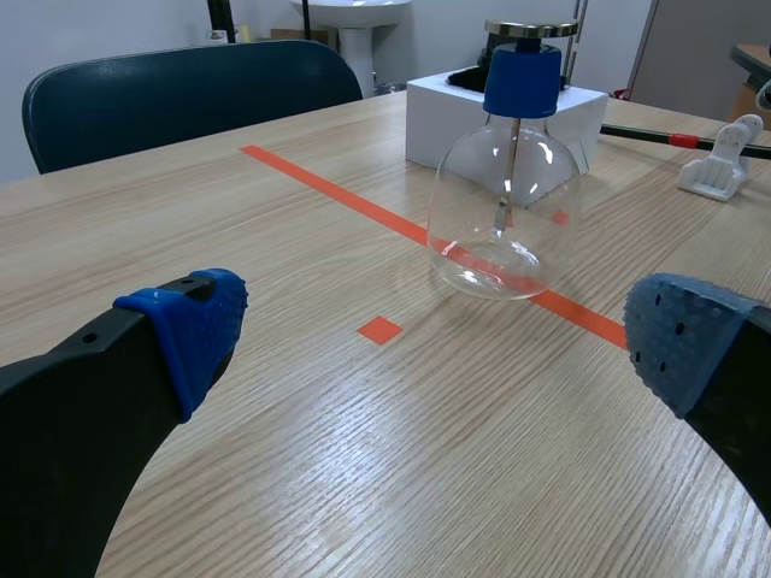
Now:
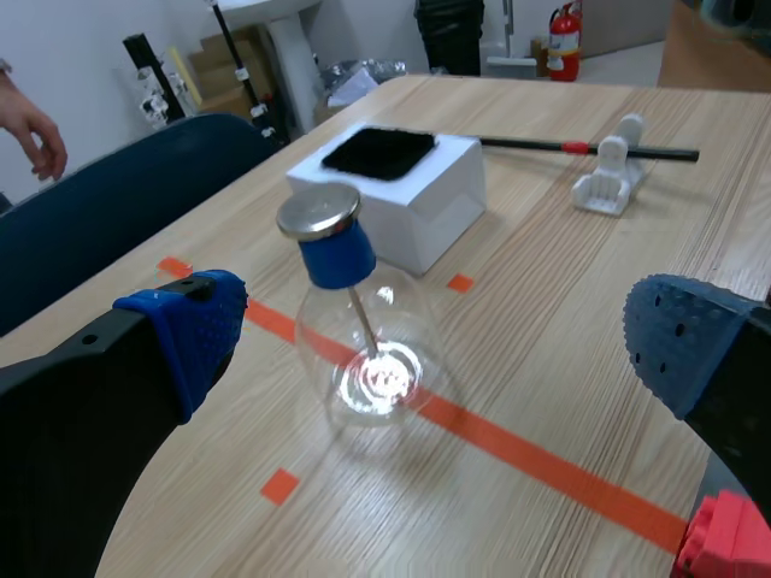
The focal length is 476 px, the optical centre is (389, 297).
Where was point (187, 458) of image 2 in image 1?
[272, 290]
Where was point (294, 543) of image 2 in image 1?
[398, 378]
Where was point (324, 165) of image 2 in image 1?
[449, 82]
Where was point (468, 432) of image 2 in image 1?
[588, 324]
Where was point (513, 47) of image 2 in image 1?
hidden
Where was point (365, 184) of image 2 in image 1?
hidden
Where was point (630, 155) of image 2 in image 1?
[743, 152]
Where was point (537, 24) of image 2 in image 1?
hidden
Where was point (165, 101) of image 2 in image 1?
hidden
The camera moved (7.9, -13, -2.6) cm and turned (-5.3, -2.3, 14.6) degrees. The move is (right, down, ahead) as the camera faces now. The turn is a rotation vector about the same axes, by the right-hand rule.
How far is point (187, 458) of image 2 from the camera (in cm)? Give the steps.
In image 1: (272, 290)
Lens distortion: small
Without the rotation = (272, 290) rotated by (5.3, 2.3, -14.6) degrees = (288, 274)
Shift in y = 274 - 458 = -184 px
Pixels from centre = 274 - 297 = -23 px
Depth = (focal length * move down - pixels from centre * move ahead) / shift = (476 * (-13) - (-23) * (-2.6)) / (-184) = (-6188 - 59.8) / (-184) = -6247.8 / (-184) = 34.0 cm
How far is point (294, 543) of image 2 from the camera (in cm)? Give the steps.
In image 1: (398, 378)
Lens distortion: small
Without the rotation = (398, 378) rotated by (5.3, 2.3, -14.6) degrees = (431, 327)
Shift in y = 327 - 543 = -216 px
Pixels from centre = 327 - 297 = 30 px
Depth = (focal length * move down - pixels from centre * move ahead) / shift = (476 * (-13) - 30 * (-2.6)) / (-216) = (-6188 - (-78)) / (-216) = -6110 / (-216) = 28.3 cm
